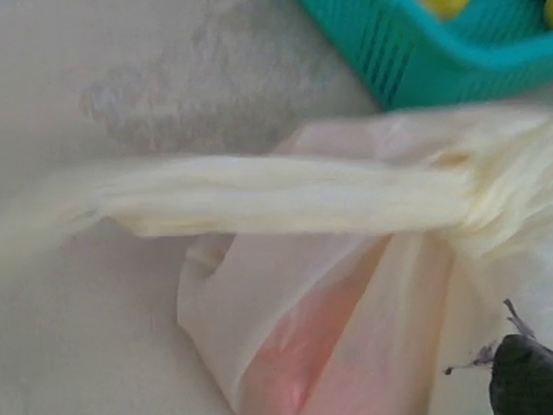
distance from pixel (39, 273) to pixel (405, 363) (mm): 190
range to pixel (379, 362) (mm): 230
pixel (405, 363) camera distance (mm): 230
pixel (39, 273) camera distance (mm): 294
